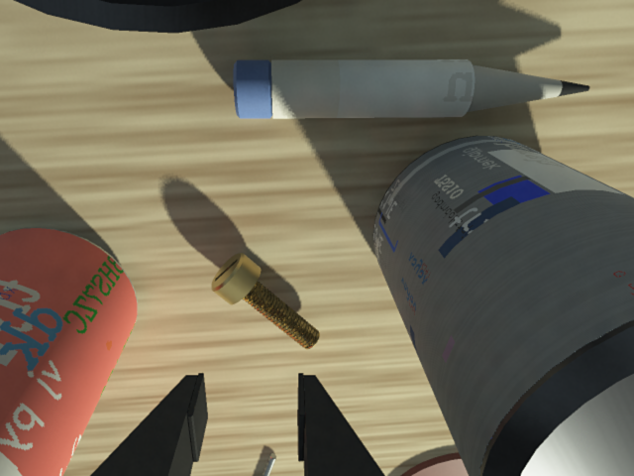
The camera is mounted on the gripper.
[request] Estimate the camera's range to the can @ column 2, row 358. Use cm. Answer in a sentence.
[reply] The can @ column 2, row 358 lies at roughly 10.7 cm from the camera.
[request] From this vantage point, how far off is the surface at column 345, row 257? Use cm. Answer in a sentence.
[reply] From the viewpoint of this photo, the surface at column 345, row 257 is 18.0 cm away.
[request] what depth is the bolt @ column 245, row 286 at
Use cm. Answer in a sentence.
[reply] The bolt @ column 245, row 286 has a depth from the camera of 16.2 cm.
[request] By how much does the camera's distance to the surface at column 292, row 386 exceed its distance to the marker @ column 381, row 88? Use cm. Answer in a sentence.
[reply] The offset in depth of the surface at column 292, row 386 relative to the marker @ column 381, row 88 is 7.6 cm.
[request] Tell me how far into the scene the surface at column 283, row 80 sits, measured from the camera. Use cm. Answer in a sentence.
[reply] The camera is separated from the surface at column 283, row 80 by 13.1 cm.
